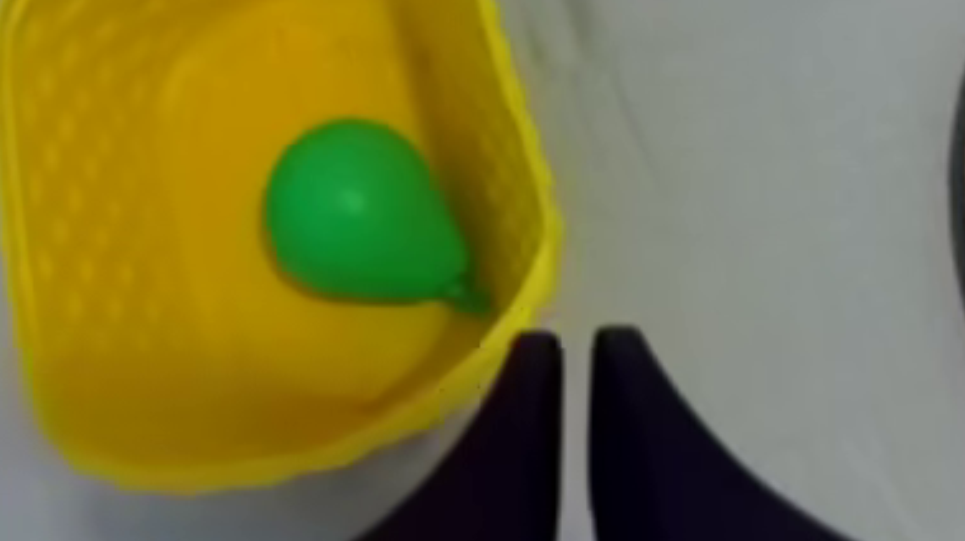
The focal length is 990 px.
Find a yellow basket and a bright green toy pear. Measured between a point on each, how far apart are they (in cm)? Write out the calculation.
Yellow basket: pixel (245, 1), depth ≈ 42.1 cm
Bright green toy pear: pixel (369, 242), depth ≈ 35.9 cm
Difference across the image ≈ 12.5 cm
Depth difference = 42.1 - 35.9 = 6.2 cm
Total distance = √(difference across the image² + depth difference²) = √(12.5² + 6.2²) = 14.0 cm
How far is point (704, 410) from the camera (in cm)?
38.4
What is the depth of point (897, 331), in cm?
38.3
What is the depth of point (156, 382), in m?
0.356
